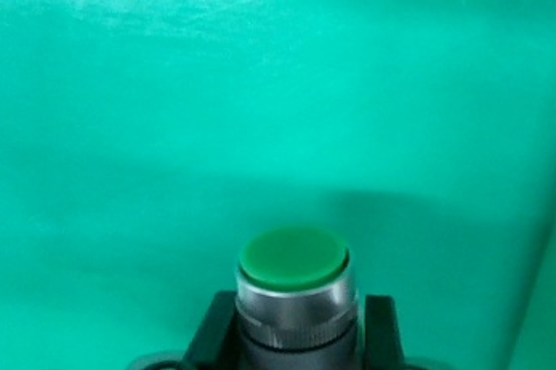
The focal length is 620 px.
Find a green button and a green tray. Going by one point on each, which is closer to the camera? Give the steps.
Green button: pixel (295, 258), depth ≈ 14.2 cm
Green tray: pixel (153, 18), depth ≈ 16.5 cm
Depths: 14.2 < 16.5
Answer: green button
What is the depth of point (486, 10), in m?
0.157
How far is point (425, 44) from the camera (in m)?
0.162
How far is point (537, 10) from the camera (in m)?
0.156
